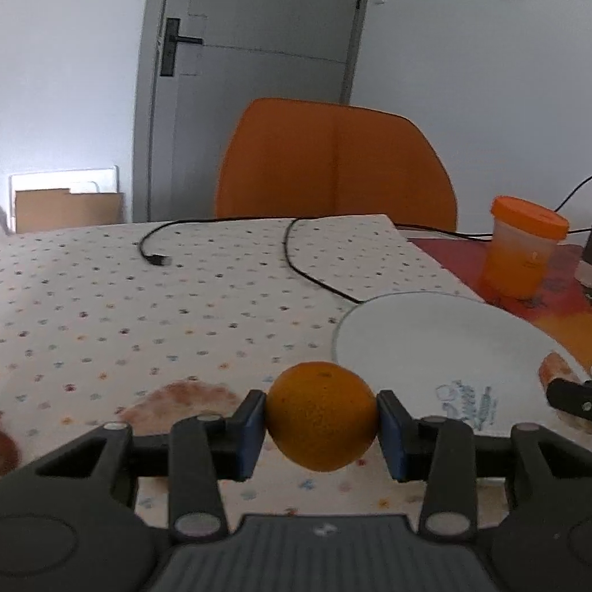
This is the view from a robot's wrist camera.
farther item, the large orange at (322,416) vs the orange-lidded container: the orange-lidded container
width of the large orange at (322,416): 38 mm
